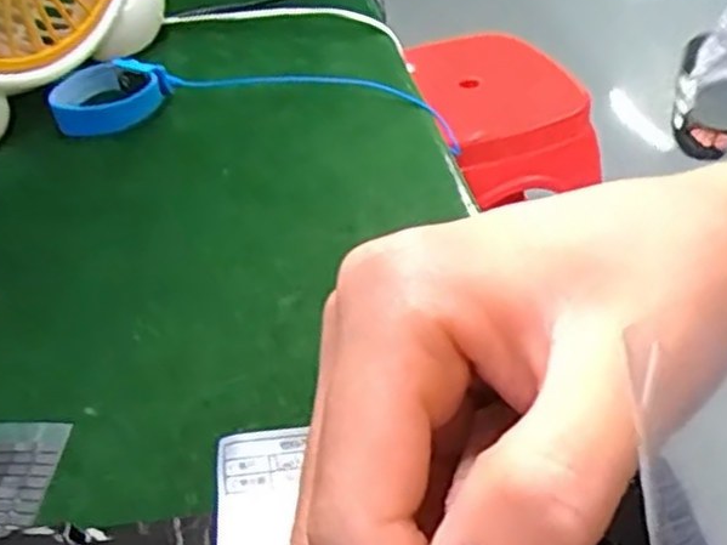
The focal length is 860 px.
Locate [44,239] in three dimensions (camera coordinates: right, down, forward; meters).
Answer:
(-0.152, -0.016, 0.414)

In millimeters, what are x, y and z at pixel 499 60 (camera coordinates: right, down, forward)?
(190, -297, 1205)

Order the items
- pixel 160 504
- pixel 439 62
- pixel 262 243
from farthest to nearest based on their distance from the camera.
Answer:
pixel 439 62 → pixel 262 243 → pixel 160 504

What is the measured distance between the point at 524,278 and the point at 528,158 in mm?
974

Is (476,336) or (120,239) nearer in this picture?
(476,336)

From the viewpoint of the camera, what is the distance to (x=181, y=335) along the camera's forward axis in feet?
1.188

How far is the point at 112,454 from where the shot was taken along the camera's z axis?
31.7 cm

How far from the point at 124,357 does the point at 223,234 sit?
0.262 ft

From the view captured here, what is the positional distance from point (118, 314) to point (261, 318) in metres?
0.062

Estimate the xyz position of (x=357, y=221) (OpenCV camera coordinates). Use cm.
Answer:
(-0.3, -2.4, 40.9)

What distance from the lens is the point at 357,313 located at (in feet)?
0.495

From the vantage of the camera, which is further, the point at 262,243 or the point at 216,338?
the point at 262,243

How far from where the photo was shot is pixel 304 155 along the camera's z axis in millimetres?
460

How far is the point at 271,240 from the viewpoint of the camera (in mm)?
401

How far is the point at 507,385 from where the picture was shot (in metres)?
0.156

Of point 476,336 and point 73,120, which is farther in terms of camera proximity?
point 73,120

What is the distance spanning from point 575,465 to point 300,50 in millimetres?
468

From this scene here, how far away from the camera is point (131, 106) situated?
49.1cm

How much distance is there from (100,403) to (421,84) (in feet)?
2.755

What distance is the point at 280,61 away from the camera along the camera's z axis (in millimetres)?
542

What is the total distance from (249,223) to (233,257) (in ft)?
0.082

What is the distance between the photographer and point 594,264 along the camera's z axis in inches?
6.12

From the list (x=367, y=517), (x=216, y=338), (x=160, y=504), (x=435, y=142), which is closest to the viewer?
(x=367, y=517)
